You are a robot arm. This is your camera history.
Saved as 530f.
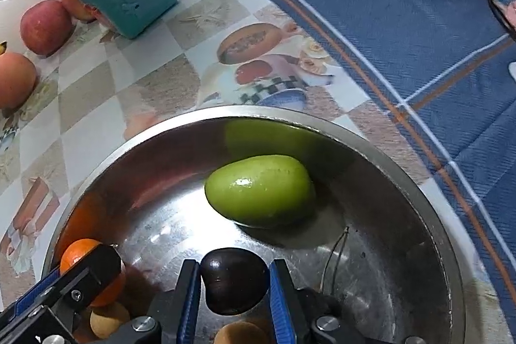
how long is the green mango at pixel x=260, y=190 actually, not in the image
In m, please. approximately 0.054 m
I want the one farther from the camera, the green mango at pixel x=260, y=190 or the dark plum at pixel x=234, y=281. the green mango
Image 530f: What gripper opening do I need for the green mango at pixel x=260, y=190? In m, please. approximately 0.037 m
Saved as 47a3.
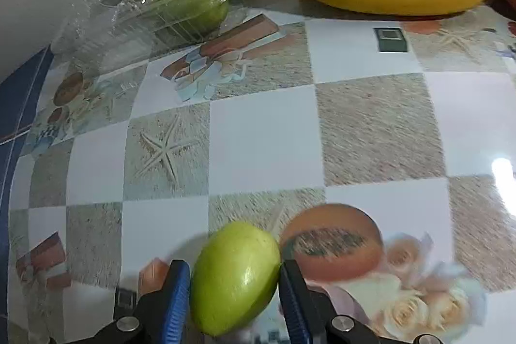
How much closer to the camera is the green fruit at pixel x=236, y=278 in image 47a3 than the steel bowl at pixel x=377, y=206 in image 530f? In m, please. 0.021 m
